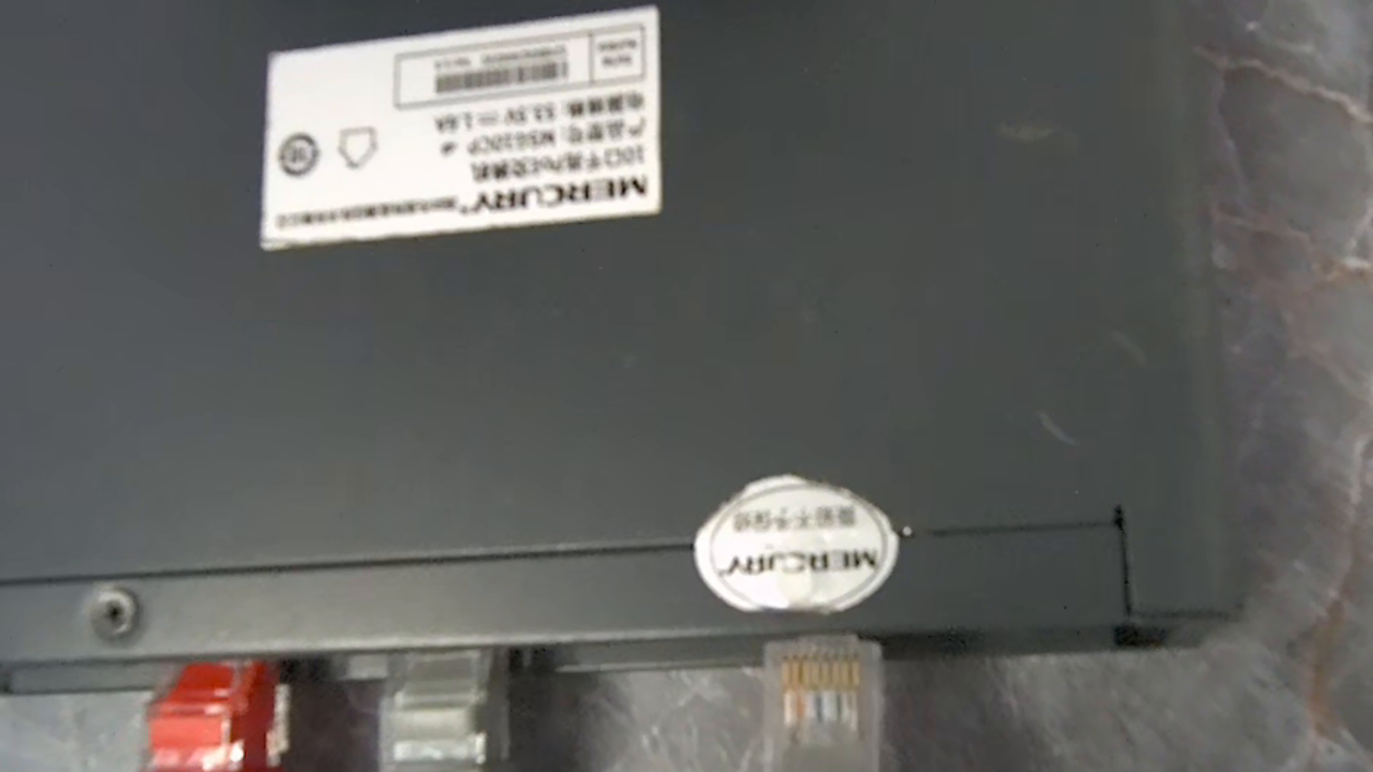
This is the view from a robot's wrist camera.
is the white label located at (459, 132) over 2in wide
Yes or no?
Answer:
No
